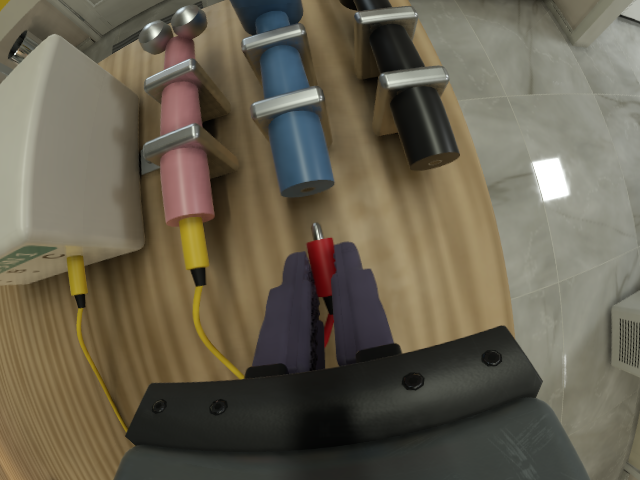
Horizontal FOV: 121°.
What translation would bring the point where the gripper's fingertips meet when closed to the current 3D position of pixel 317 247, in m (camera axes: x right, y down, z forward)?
(-0.004, -0.012, -0.005)

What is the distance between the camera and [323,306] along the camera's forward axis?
7.93 inches

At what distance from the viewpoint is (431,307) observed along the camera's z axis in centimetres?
19.4

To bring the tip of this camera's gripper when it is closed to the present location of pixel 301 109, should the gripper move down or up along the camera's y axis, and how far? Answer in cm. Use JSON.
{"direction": "up", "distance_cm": 8.3}

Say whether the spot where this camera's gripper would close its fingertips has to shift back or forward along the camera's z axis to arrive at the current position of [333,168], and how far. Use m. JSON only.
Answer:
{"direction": "forward", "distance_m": 0.054}

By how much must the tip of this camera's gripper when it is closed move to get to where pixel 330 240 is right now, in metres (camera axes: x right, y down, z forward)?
(0.002, -0.016, -0.003)

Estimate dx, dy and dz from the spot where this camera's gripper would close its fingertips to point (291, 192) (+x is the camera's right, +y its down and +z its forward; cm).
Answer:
(-1.8, -4.1, 0.3)

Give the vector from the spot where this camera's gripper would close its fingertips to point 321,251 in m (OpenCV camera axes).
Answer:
(-0.002, -0.010, -0.006)

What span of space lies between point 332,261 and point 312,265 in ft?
0.034

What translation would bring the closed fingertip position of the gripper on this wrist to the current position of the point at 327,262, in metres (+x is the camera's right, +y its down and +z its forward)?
(0.001, -0.005, -0.006)

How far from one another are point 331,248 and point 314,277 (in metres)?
0.017

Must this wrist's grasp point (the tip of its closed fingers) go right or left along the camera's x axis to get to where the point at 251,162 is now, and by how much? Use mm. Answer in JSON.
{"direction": "left", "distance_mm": 53}

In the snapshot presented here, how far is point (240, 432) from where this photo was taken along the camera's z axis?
0.052 metres

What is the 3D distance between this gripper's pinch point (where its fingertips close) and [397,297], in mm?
70

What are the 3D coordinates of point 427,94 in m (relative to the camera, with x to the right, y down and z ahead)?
(0.056, -0.076, 0.139)

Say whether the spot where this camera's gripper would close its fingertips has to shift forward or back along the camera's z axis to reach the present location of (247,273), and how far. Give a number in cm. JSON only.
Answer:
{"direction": "forward", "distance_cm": 5.6}

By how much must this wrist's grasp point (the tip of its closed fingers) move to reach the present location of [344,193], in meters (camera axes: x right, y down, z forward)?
(0.014, -0.048, 0.052)

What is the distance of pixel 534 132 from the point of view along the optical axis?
0.996 meters

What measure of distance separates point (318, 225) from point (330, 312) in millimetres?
44

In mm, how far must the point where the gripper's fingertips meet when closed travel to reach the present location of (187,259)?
75
